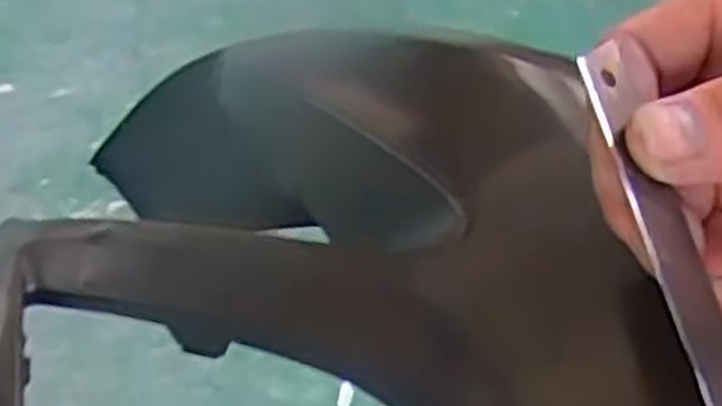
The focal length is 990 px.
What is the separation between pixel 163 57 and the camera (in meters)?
1.751

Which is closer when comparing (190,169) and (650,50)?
(650,50)

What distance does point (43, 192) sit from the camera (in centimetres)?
156.4

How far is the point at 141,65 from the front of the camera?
174.8 centimetres

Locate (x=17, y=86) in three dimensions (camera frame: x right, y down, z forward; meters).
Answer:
(-0.593, -0.201, 1.737)

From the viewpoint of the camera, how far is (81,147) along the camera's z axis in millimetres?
1603

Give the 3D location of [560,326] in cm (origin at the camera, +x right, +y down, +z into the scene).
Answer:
(5.9, 3.7, 28.9)

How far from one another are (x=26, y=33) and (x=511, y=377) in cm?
173.8

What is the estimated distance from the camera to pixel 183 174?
797 millimetres

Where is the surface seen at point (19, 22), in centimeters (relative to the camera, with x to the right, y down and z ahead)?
(-62.9, -33.4, 185.4)

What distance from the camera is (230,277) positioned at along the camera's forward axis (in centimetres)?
36.6

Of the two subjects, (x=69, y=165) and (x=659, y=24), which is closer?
(x=659, y=24)

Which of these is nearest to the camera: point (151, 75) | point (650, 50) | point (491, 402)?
point (650, 50)

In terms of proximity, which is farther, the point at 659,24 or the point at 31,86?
the point at 31,86

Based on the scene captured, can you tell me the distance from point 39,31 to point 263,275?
1.617 metres

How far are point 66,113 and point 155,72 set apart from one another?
0.168m

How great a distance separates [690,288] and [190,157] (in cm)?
59.1

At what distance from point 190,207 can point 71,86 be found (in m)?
0.984

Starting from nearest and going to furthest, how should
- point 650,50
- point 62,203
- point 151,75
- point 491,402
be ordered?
1. point 650,50
2. point 491,402
3. point 62,203
4. point 151,75

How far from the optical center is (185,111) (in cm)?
71.5

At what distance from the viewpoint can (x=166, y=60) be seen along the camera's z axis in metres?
1.749

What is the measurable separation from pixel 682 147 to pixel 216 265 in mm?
197

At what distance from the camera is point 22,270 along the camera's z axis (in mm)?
433
